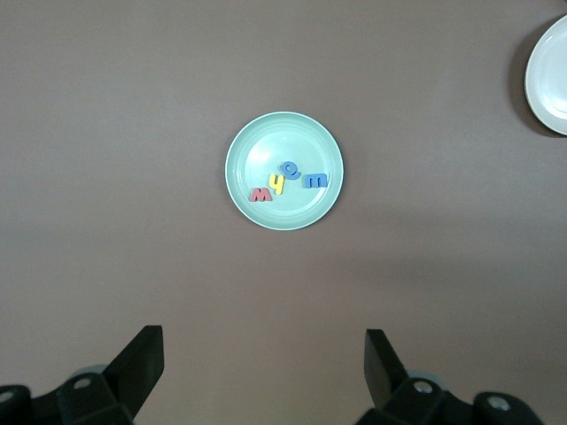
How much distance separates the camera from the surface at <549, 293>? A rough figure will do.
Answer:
63 cm
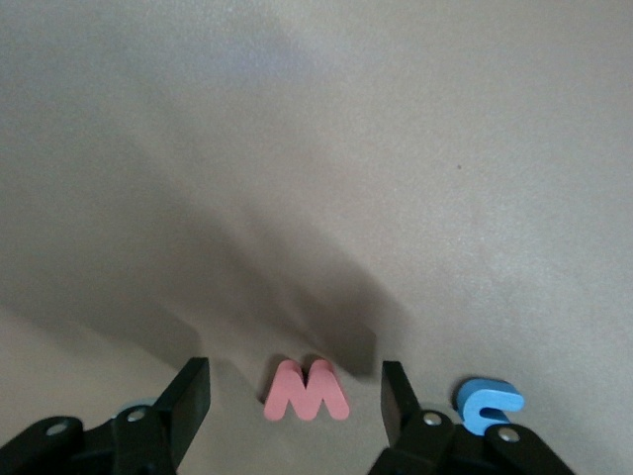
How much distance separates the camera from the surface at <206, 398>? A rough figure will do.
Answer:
15 cm
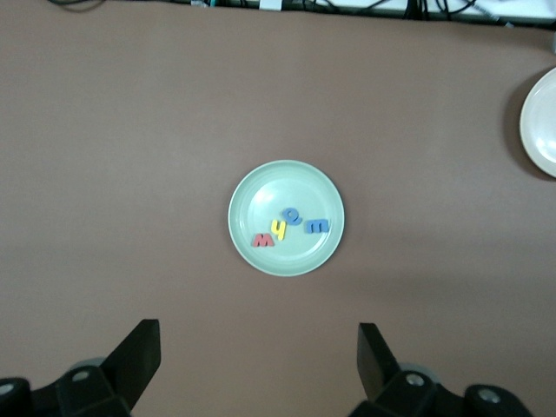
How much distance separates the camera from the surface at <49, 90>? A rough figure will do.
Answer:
62 cm
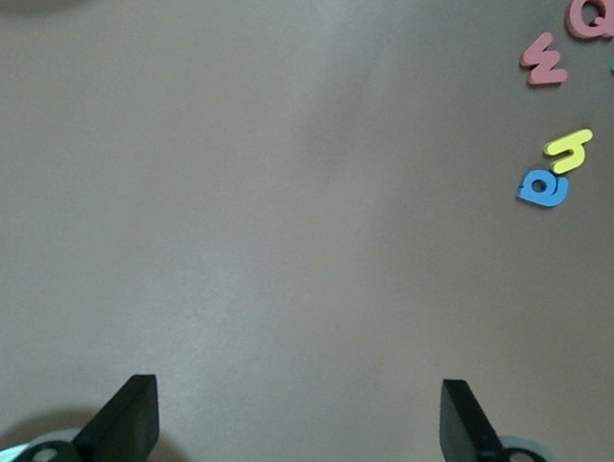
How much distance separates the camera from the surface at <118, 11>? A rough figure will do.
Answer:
34 cm
